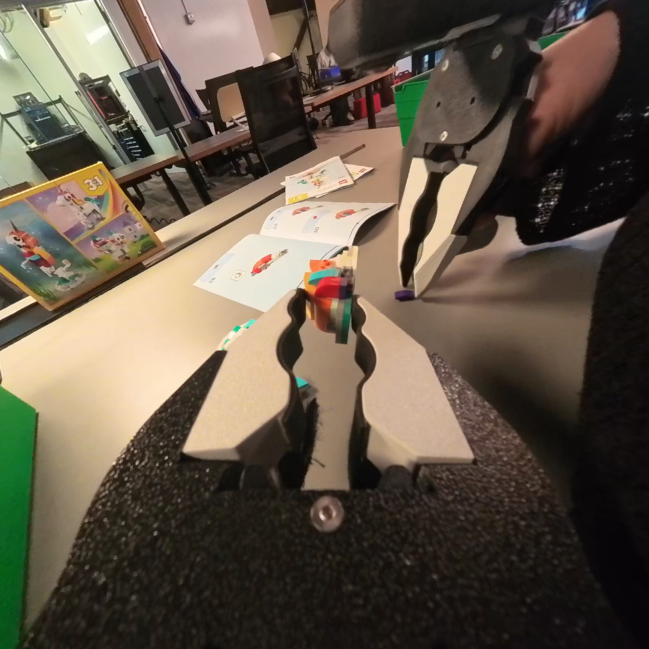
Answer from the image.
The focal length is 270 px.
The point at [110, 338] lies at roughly thirty-two centimetres from the camera.
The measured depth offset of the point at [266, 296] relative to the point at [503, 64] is sixteen centimetres.
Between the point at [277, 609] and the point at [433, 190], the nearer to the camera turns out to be the point at [277, 609].
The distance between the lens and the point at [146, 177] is two hundred sixteen centimetres.
